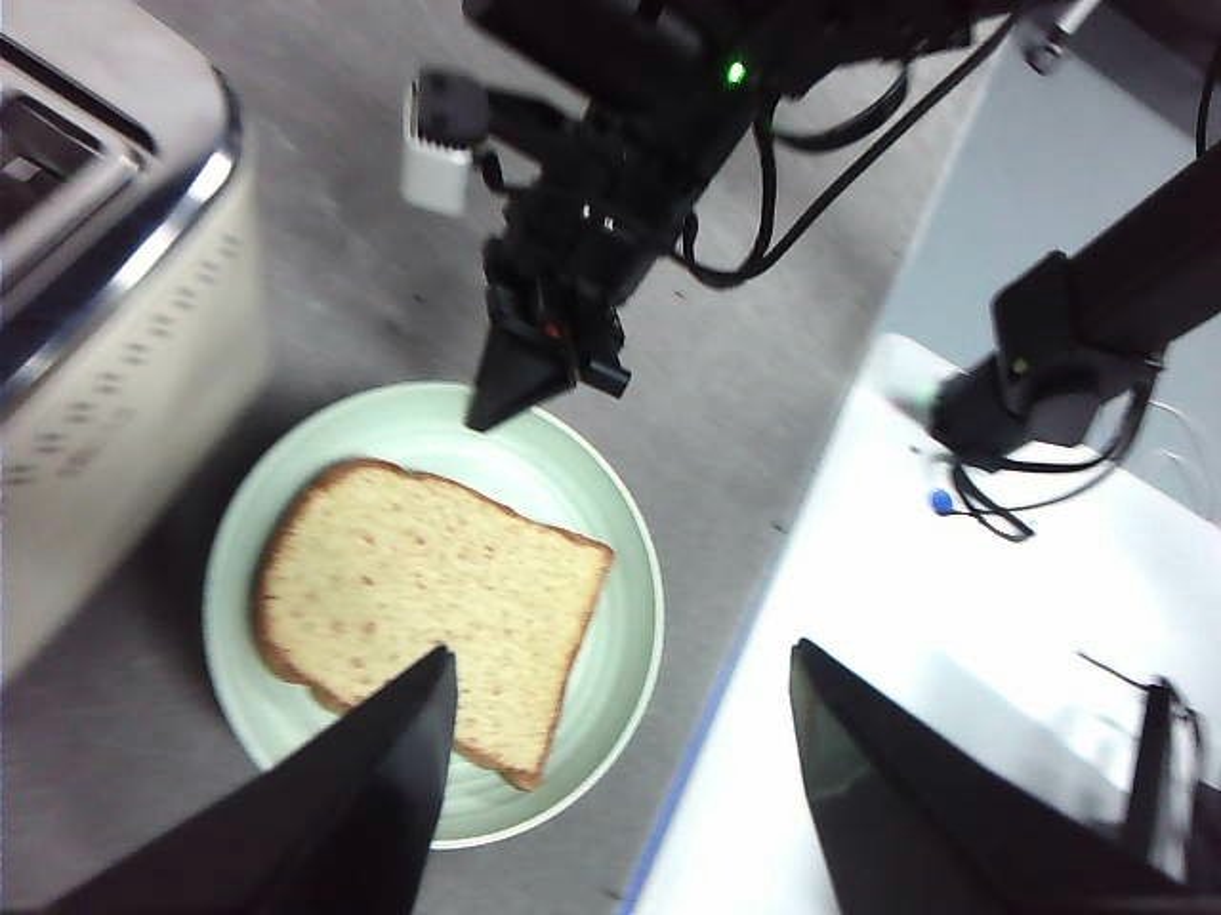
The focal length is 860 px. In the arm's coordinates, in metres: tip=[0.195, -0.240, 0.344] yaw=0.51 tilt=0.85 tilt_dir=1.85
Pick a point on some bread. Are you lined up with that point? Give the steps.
Bread: pixel (392, 563)
Spot straight below the gripper: (460, 824)
Error right in the image ≈ -0.043 m
Error up in the image ≈ 0.114 m
Image right, in the arm's axes = (cos(yaw), sin(yaw)) = (cos(0.51), sin(0.51)) = (0.873, 0.488)
Image up, in the arm's axes = (-sin(yaw), cos(yaw)) = (-0.488, 0.873)
Move = error right · image right + error up · image up = -0.043 · (0.873, 0.488) + 0.114 · (-0.488, 0.873) = (-0.093, 0.079) m
Goal = tip + move = (0.195, -0.240) + (-0.093, 0.079) = (0.102, -0.161) m
Distance to move = √((-0.093)² + 0.079²) = 0.122 m
Lined up (within 0.02 m)? 0.122 ≥ 0.02, so no
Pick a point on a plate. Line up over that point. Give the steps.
Plate: pixel (531, 462)
Spot straight below the gripper: (460, 824)
Error right in the image ≈ 0.024 m
Error up in the image ≈ 0.185 m
Image right, in the arm's axes = (cos(yaw), sin(yaw)) = (cos(0.51), sin(0.51)) = (0.873, 0.488)
Image up, in the arm's axes = (-sin(yaw), cos(yaw)) = (-0.488, 0.873)
Move = error right · image right + error up · image up = 0.024 · (0.873, 0.488) + 0.185 · (-0.488, 0.873) = (-0.069, 0.173) m
Goal = tip + move = (0.195, -0.240) + (-0.069, 0.173) = (0.126, -0.067) m
Distance to move = √((-0.069)² + 0.173²) = 0.186 m
Lined up to begin with (within 0.02 m)? 0.186 ≥ 0.02, so no
